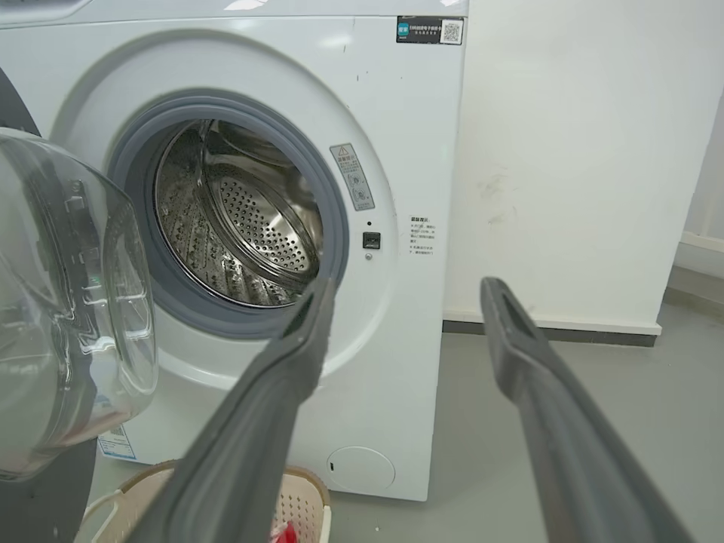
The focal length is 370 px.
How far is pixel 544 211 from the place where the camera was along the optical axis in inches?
38.17

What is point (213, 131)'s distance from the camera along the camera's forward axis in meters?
0.855

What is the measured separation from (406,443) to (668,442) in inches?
24.35

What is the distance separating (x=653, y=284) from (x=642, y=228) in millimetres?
176

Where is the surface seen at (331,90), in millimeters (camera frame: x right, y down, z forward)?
(-34, -197, 409)

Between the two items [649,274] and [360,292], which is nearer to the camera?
[360,292]

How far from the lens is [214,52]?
1.427 feet

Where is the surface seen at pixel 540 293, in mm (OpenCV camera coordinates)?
(521, 66, 1053)

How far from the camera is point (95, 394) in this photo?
299mm

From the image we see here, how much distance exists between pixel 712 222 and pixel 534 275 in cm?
93.8

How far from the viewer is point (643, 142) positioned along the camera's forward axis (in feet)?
2.829

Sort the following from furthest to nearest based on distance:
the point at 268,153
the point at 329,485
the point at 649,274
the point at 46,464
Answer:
the point at 649,274 → the point at 268,153 → the point at 329,485 → the point at 46,464

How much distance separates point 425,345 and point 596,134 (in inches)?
30.32

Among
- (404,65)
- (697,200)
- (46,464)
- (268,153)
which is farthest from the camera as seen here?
(697,200)

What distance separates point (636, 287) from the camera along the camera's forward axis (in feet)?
3.257

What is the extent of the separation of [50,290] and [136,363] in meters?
0.089

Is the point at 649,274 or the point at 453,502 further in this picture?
the point at 649,274

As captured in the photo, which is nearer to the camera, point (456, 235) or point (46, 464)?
point (46, 464)

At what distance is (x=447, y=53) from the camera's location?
37.4 cm

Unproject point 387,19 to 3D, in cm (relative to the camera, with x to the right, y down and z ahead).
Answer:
(2.5, -25.9, 37.8)

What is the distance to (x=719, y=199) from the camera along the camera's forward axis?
4.175 ft

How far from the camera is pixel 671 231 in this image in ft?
3.028

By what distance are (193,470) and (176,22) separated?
0.503 m
